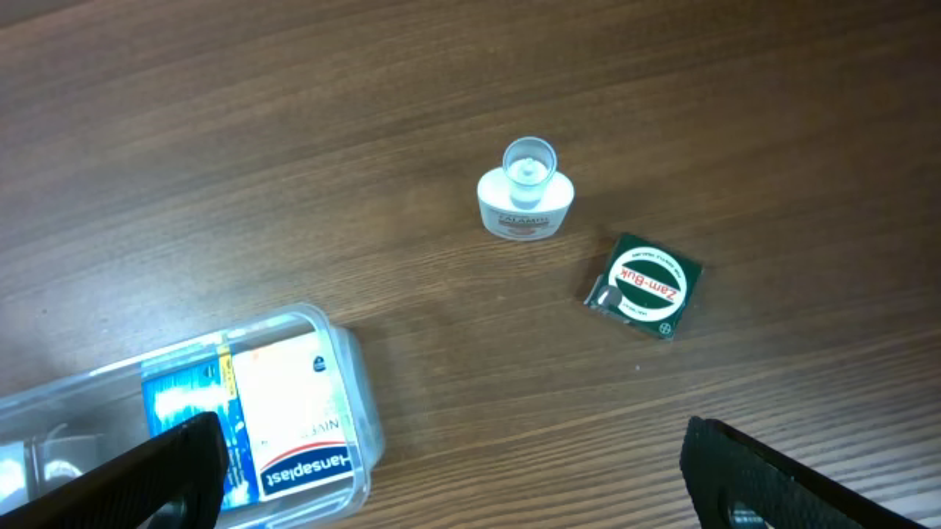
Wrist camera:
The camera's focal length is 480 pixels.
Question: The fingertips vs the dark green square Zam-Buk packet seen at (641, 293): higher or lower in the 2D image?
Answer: lower

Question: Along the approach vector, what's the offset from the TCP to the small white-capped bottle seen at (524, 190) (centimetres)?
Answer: 20.6 centimetres

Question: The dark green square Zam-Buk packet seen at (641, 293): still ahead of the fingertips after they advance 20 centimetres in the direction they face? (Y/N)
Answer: Y

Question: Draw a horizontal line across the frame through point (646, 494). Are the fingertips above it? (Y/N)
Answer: Y

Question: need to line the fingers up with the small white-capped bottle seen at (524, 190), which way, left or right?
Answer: right

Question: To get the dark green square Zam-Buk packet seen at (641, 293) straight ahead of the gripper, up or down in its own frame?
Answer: down

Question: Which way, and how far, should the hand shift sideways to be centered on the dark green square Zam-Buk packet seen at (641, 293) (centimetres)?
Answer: right 13.0 centimetres

